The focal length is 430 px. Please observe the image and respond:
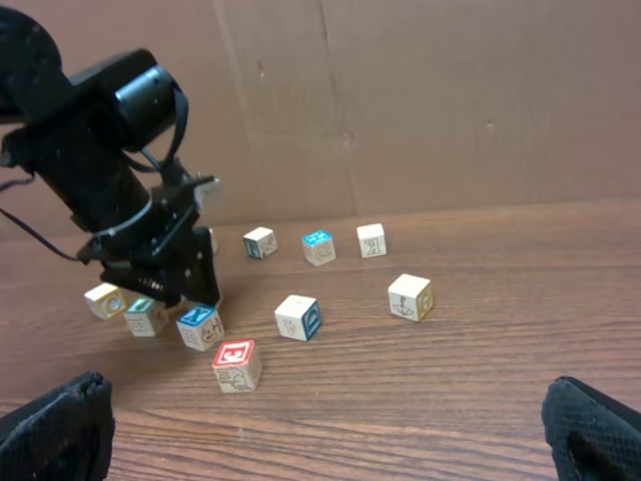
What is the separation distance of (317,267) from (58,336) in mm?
308

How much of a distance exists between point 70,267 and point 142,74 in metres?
0.458

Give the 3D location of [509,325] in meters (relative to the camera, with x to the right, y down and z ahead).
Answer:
(0.164, 0.074, 0.368)

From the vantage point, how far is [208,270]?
0.420 metres

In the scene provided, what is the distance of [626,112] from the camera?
0.493m

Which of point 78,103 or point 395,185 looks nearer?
point 78,103

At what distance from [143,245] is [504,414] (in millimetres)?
306

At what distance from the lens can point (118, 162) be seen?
13.73 inches

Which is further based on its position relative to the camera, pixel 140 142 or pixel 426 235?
pixel 426 235

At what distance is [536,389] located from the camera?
0.303 m

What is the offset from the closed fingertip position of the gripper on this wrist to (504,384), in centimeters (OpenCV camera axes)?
(13.2, 7.1, 21.8)

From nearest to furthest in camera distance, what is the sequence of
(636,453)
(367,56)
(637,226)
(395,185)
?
1. (636,453)
2. (637,226)
3. (367,56)
4. (395,185)

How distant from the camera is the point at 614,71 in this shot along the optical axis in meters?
0.478

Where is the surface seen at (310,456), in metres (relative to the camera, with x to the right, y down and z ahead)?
(-0.007, 0.147, 0.295)

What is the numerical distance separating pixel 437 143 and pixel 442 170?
0.124 feet

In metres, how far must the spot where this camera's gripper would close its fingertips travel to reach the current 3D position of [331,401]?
0.256

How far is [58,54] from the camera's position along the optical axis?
0.299 m

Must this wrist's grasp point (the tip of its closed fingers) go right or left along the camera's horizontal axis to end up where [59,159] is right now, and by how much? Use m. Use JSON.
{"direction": "left", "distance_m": 0.191}

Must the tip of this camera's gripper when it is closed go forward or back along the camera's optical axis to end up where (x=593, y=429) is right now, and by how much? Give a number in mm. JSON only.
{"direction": "back", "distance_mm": 18}

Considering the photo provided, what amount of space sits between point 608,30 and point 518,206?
0.224 meters

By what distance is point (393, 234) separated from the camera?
1.866 ft

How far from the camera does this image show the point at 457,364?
0.341 metres

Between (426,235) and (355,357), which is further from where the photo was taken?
(426,235)

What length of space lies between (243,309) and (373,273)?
0.490ft

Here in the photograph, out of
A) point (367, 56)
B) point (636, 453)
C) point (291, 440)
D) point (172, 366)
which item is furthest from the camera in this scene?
point (367, 56)

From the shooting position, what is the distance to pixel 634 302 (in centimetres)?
35.9

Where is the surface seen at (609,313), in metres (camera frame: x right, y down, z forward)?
(0.244, 0.062, 0.354)
